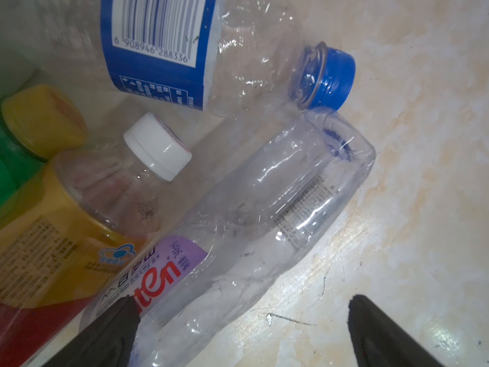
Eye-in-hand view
If the arm is centered on the white cap at [156, 146] and needs to be centered on the yellow cap at [44, 122], does it move right or left in the camera view?
Left.
If the arm adds an item to the left end of the row formed by the yellow cap at [44, 122] and the white cap at [156, 146], which one does it go next to, the yellow cap at [44, 122] or the white cap at [156, 146]?
The yellow cap.
